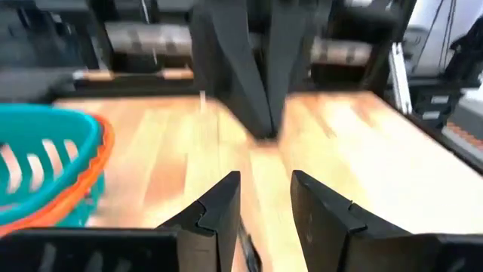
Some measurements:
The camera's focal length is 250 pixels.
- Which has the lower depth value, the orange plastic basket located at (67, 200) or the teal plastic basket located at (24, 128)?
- The orange plastic basket
